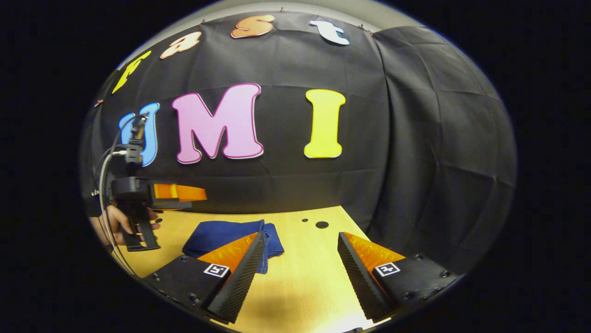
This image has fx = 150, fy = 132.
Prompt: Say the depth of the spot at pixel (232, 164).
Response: That's 0.543 meters.

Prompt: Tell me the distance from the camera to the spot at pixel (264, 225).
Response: About 0.571 meters from the camera.

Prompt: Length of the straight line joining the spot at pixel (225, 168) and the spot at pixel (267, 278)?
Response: It comes to 0.477 meters.

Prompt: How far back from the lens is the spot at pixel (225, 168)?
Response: Around 0.543 meters.

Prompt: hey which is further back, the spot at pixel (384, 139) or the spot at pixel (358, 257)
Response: The spot at pixel (384, 139) is further.

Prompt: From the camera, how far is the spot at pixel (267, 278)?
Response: The camera is 0.316 meters from the spot at pixel (267, 278).

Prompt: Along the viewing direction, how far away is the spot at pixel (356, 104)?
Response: It's 0.535 meters away.

